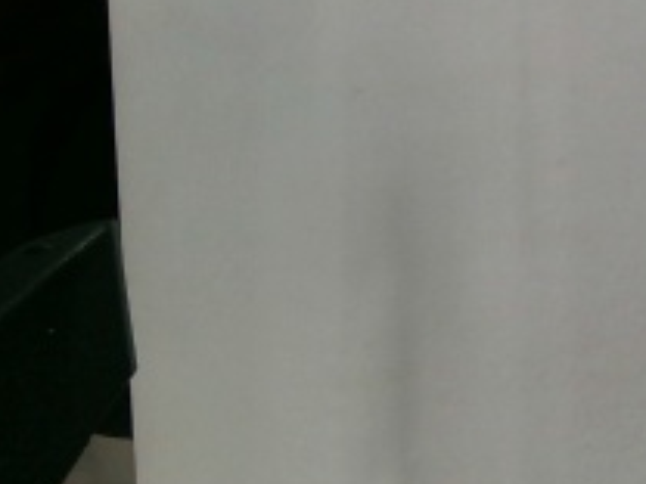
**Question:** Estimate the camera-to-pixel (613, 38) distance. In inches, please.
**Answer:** around 7.7in

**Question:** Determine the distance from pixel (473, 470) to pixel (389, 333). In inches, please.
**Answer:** around 1.9in

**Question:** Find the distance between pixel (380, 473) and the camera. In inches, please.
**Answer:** around 8.3in

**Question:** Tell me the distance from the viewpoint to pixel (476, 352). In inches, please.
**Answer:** around 8.1in

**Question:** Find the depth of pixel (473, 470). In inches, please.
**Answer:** around 8.1in

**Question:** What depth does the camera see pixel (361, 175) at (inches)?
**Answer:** around 8.2in

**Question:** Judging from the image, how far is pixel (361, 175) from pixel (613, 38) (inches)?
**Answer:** around 3.5in

